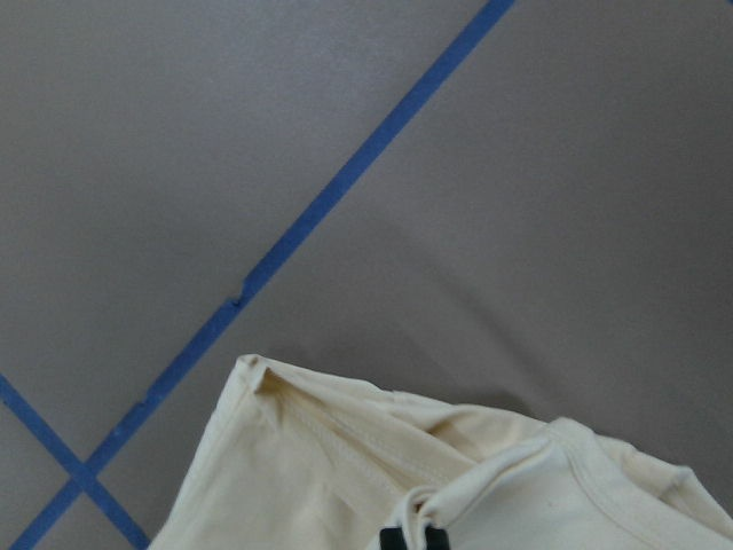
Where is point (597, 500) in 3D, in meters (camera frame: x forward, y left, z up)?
(0.208, -0.090, -0.089)

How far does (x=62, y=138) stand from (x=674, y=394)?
34.0 centimetres

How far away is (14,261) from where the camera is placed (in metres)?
0.30

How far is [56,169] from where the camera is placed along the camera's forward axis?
0.965 feet

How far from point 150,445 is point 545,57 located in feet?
0.92

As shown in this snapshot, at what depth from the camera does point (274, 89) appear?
0.28 meters

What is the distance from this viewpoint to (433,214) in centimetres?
26.1

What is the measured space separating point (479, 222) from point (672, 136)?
0.10m

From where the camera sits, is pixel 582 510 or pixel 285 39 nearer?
pixel 582 510

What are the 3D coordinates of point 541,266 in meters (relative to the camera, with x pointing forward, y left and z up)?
(0.252, -0.082, 0.003)

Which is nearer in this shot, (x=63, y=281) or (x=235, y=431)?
(x=235, y=431)

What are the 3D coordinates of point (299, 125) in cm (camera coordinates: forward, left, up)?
(27.3, 3.5, 7.6)

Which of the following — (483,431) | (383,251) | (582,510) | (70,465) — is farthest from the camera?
(70,465)

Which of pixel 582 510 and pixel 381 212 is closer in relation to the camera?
pixel 582 510

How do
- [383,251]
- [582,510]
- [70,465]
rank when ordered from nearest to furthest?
[582,510] → [383,251] → [70,465]

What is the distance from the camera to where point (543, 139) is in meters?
0.25

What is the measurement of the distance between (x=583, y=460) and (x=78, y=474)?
25.6 centimetres

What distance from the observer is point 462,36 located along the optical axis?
26.2 centimetres

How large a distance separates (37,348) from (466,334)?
233 mm

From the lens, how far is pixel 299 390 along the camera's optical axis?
0.25 m

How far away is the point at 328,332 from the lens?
26.6 cm

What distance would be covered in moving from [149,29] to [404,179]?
0.541 feet

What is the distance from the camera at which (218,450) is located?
9.69 inches
